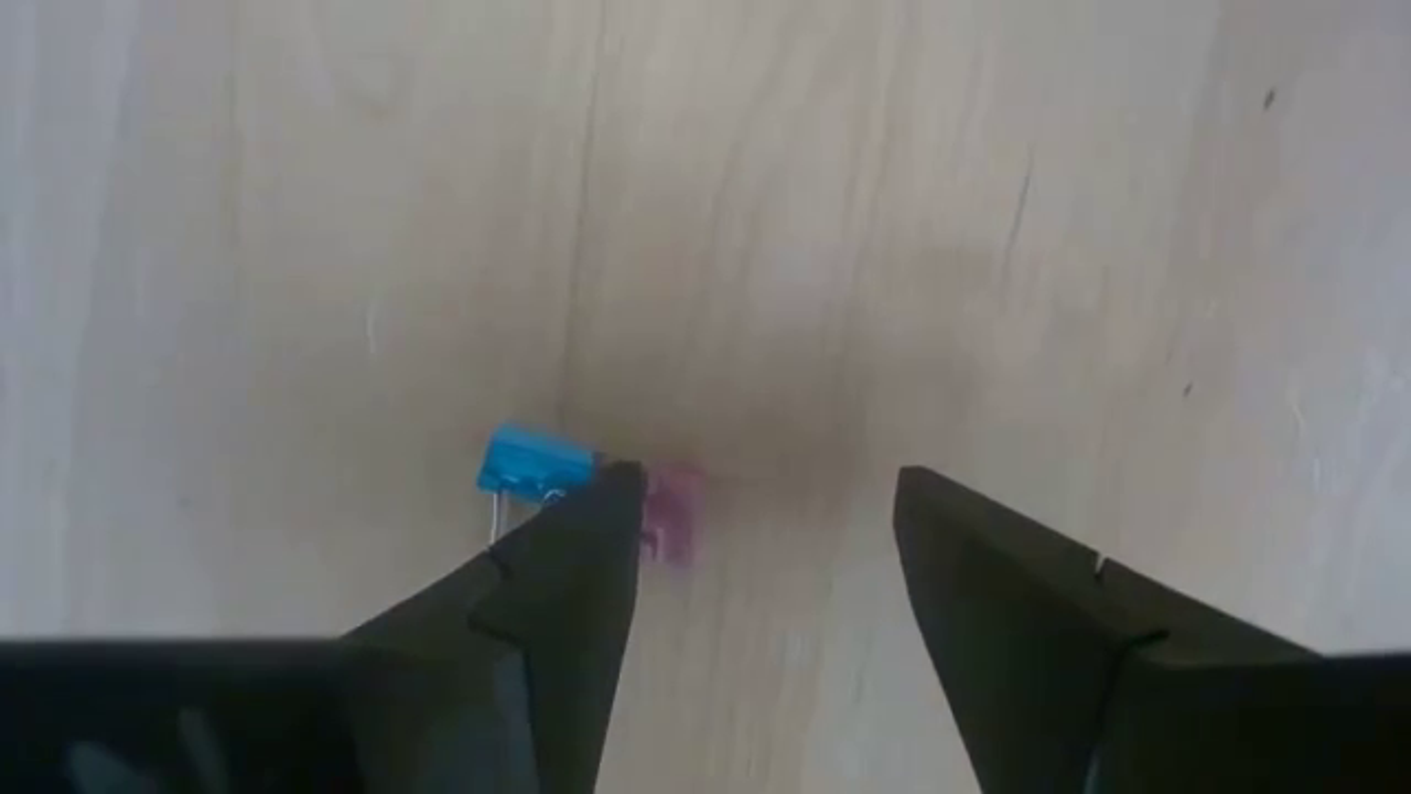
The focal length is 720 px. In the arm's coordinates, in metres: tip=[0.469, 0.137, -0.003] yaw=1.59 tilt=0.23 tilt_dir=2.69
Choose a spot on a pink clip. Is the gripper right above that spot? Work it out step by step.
Pink clip: pixel (666, 512)
Spot straight below the gripper: (772, 516)
Error right in the picture ≈ -0.017 m
Error up in the picture ≈ 0.001 m
Picture right, in the arm's axes = (cos(yaw), sin(yaw)) = (cos(1.59), sin(1.59)) = (-0.019, 1.000)
Picture up, in the arm's axes = (-sin(yaw), cos(yaw)) = (-1.000, -0.019)
Move = error right × picture right + error up × picture up = -0.017 × (-0.019, 1.000) + 0.001 × (-1.000, -0.019) = (-0.001, -0.017) m
Target = tip + move = (0.469, 0.137) + (-0.001, -0.017) = (0.468, 0.120) m
Length of the move = √((-0.001)² + (-0.017)²) = 0.017 m
Lined up (within 0.02 m)? 0.017 < 0.02, so yes
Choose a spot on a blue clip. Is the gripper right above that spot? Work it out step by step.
Blue clip: pixel (534, 466)
Spot straight below the gripper: (772, 516)
Error right in the picture ≈ -0.036 m
Error up in the picture ≈ 0.011 m
Picture right, in the arm's axes = (cos(yaw), sin(yaw)) = (cos(1.59), sin(1.59)) = (-0.019, 1.000)
Picture up, in the arm's axes = (-sin(yaw), cos(yaw)) = (-1.000, -0.019)
Move = error right × picture right + error up × picture up = -0.036 × (-0.019, 1.000) + 0.011 × (-1.000, -0.019) = (-0.010, -0.036) m
Target = tip + move = (0.469, 0.137) + (-0.010, -0.036) = (0.459, 0.101) m
Length of the move = √((-0.010)² + (-0.036)²) = 0.037 m
Lined up (within 0.02 m)? 0.037 ≥ 0.02, so no
